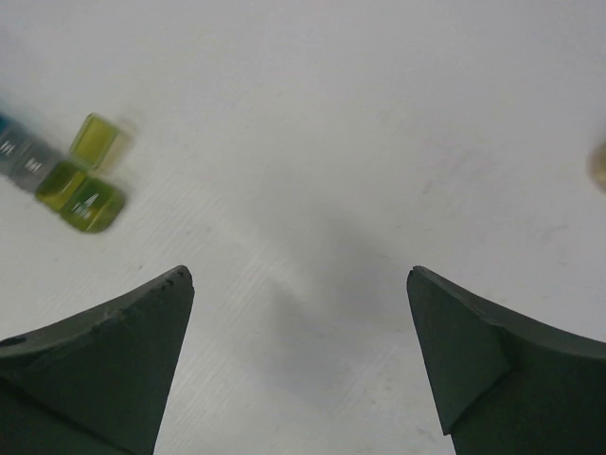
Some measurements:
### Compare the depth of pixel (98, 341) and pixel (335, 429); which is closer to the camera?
pixel (98, 341)

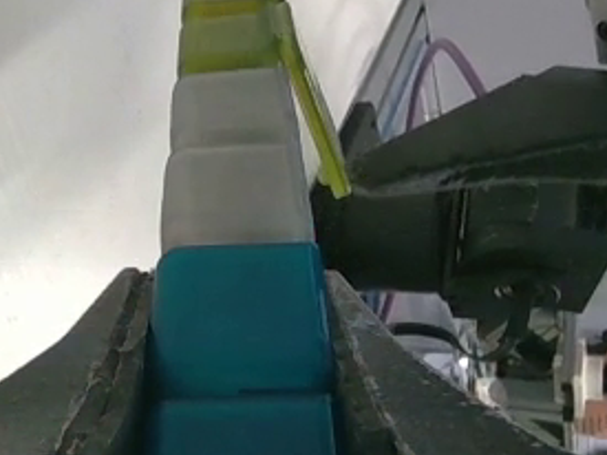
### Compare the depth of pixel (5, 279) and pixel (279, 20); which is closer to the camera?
pixel (279, 20)

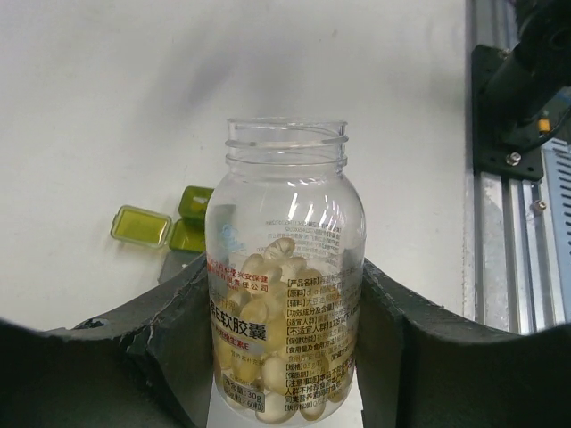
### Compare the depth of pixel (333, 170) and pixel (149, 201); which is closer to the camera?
pixel (333, 170)

